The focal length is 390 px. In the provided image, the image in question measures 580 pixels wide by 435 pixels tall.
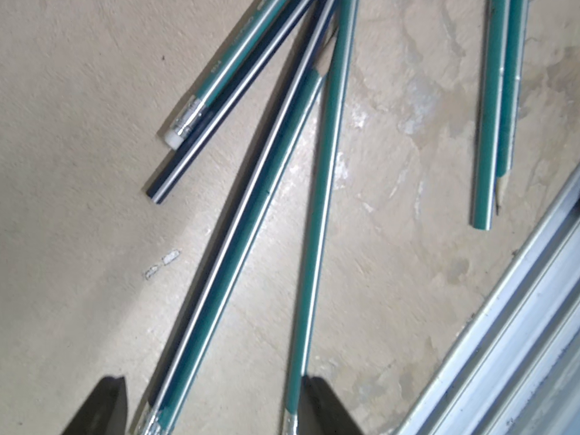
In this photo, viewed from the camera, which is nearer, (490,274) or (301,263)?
(301,263)

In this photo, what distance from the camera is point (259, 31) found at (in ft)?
0.45

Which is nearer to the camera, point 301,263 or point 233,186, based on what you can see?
point 233,186

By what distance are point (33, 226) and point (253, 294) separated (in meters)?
0.09

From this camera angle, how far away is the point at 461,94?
0.587ft

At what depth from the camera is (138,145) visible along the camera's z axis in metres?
0.13

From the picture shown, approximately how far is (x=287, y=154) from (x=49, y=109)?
0.09 metres

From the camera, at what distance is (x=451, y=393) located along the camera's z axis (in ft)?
0.73

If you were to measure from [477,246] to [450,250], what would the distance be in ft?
0.05

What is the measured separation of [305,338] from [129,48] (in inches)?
5.10

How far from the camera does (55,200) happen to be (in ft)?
0.41

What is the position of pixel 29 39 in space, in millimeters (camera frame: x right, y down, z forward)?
(-84, -54, 110)

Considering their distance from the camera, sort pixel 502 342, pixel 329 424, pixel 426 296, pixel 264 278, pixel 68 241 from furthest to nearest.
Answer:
pixel 502 342
pixel 426 296
pixel 264 278
pixel 68 241
pixel 329 424

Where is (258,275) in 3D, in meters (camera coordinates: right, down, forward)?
(-0.014, 0.022, 0.164)

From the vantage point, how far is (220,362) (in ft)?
0.55

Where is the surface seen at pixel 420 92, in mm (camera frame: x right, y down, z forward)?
(52, -49, 171)

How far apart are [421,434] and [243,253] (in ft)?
0.44

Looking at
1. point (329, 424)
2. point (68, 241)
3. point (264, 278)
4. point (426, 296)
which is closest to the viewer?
point (329, 424)

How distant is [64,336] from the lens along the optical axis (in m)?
0.14

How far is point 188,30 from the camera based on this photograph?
0.424 feet

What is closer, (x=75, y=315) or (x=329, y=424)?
(x=329, y=424)

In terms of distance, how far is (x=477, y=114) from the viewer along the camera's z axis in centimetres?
18.5

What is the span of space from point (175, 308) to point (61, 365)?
4.7 cm
